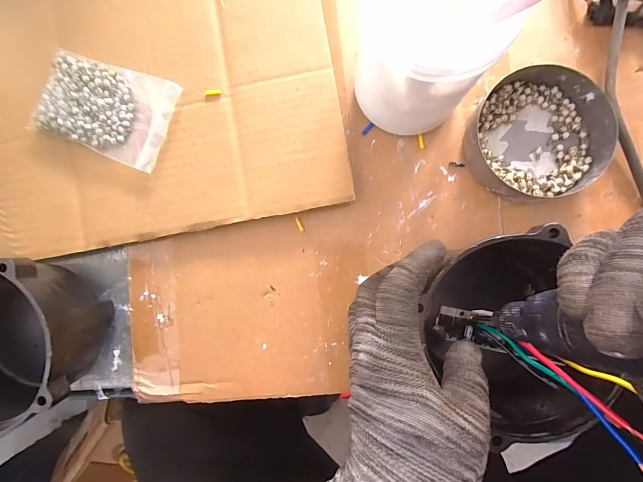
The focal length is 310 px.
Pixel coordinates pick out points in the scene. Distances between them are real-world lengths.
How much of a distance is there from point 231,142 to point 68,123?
5.57 inches

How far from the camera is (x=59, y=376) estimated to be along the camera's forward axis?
0.231 m

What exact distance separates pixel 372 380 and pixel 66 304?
247mm

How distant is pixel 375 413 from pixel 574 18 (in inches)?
14.68

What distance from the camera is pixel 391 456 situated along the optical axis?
0.562ft

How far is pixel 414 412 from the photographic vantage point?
17.1 centimetres

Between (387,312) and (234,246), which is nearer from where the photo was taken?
(387,312)

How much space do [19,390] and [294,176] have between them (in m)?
0.318

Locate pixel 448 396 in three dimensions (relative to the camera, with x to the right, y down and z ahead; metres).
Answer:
(0.073, 0.090, 0.180)

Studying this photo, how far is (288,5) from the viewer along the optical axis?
27.7cm

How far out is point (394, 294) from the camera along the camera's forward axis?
19.1cm

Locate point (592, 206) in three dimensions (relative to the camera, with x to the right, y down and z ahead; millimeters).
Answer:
(235, -30, 271)

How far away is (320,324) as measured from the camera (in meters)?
0.277

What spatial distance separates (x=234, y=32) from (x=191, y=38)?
0.128 feet

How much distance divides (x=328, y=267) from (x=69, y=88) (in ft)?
0.902

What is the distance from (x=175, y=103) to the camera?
0.904 ft

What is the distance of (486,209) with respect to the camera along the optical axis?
274 mm

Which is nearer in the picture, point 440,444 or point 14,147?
point 440,444

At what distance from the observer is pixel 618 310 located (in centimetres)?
11.3

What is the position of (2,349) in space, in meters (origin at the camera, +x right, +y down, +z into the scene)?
(-0.296, 0.101, 0.290)
